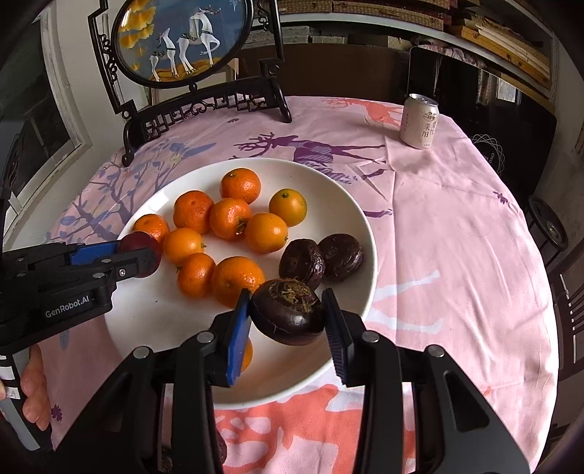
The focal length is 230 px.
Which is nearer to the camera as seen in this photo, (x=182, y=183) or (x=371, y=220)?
(x=371, y=220)

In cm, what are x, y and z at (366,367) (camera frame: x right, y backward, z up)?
(2.7, -6.5, -4.5)

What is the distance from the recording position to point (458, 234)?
0.660ft

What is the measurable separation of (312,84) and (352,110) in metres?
0.648

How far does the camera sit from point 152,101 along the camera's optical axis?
3.542 ft

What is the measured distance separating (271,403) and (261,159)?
0.248 meters

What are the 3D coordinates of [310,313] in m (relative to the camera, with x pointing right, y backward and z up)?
(0.010, -0.104, -0.036)

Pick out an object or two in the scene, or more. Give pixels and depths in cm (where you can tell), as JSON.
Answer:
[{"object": "pink tablecloth", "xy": [456, 237], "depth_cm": 19.9}, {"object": "drink can", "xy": [418, 120], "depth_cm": 28.8}, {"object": "dark brown water chestnut", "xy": [288, 314]}, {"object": "black stand", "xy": [190, 47]}]

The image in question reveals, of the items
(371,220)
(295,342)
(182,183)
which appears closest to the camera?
(295,342)

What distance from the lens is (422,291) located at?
171mm

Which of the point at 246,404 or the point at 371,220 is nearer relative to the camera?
the point at 246,404

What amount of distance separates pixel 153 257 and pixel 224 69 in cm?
120.1

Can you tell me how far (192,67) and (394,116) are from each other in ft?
1.500

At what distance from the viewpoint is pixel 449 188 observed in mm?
245

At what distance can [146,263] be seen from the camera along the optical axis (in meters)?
0.142

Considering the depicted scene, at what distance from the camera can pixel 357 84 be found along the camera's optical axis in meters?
0.833

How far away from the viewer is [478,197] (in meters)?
0.230

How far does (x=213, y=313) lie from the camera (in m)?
0.172
